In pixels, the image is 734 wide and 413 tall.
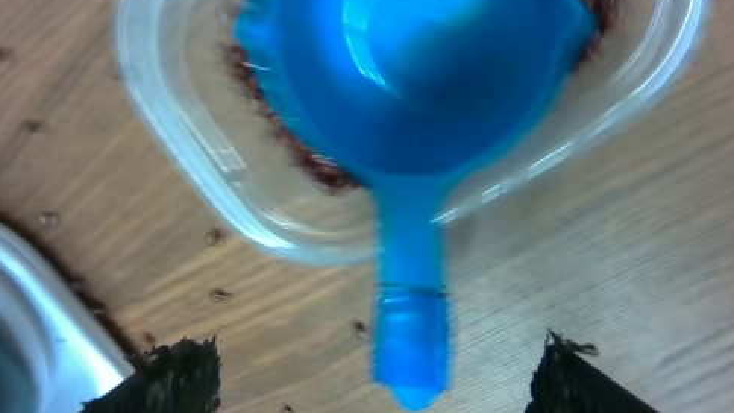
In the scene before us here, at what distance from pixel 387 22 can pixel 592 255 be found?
0.469 ft

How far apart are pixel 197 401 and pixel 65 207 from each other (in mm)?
215

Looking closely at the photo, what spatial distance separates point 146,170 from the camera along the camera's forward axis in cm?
24.4

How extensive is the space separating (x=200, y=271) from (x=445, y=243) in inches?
5.04

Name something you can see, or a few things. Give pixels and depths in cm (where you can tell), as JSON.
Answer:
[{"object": "clear tub", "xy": [660, 53]}, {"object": "blue scoop", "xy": [408, 53], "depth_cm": 17.8}]

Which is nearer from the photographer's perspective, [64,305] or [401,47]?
[401,47]

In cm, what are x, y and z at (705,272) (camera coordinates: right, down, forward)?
(15.7, 3.1, 22.3)

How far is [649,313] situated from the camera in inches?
9.23

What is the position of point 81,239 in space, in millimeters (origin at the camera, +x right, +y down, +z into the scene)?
(-152, 17, 265)

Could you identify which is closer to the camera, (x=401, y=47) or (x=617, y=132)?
(x=401, y=47)

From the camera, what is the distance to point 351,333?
10.37 inches

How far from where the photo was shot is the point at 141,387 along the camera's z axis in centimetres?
7.3

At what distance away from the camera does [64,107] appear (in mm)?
238

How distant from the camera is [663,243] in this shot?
22.1 centimetres

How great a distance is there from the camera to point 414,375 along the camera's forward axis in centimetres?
16.2

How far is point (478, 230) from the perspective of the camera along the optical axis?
0.231 m

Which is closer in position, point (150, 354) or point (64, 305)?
point (64, 305)

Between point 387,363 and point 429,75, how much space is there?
0.102m
